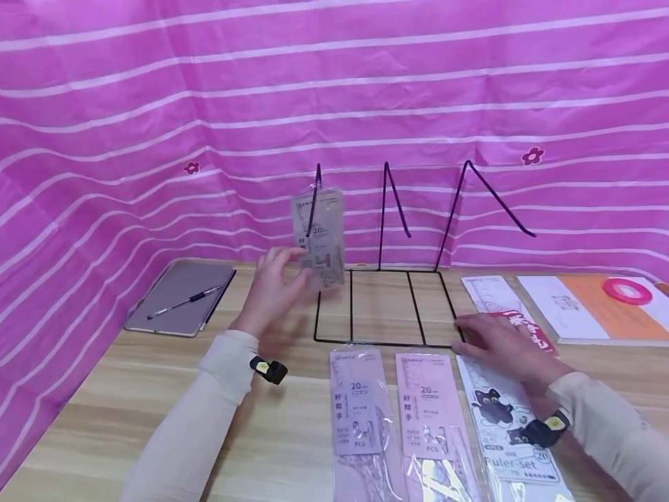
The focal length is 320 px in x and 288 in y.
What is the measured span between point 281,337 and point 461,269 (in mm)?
413

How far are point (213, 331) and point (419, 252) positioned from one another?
0.457 meters

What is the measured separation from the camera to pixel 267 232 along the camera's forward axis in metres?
0.688

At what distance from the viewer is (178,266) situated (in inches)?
29.15

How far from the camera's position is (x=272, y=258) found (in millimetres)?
499

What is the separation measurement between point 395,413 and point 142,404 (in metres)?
0.373

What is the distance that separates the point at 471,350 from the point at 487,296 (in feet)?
0.579

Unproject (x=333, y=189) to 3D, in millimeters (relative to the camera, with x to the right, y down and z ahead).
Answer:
(-3, -103, 493)

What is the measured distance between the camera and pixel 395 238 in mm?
705

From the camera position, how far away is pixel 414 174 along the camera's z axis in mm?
606

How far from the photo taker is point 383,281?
701 millimetres

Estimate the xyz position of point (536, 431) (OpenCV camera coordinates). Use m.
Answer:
(0.248, 0.247, 0.428)

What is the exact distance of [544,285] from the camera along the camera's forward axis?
0.680 metres

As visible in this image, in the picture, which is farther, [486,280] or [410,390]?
[486,280]

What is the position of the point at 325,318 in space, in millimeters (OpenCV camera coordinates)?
(-19, 140, 613)

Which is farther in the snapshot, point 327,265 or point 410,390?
point 327,265

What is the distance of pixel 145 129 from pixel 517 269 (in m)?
0.741

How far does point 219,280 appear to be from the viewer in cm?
68.4

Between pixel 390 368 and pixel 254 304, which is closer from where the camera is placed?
pixel 254 304

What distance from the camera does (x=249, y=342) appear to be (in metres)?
0.423

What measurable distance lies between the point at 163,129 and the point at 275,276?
31.8cm
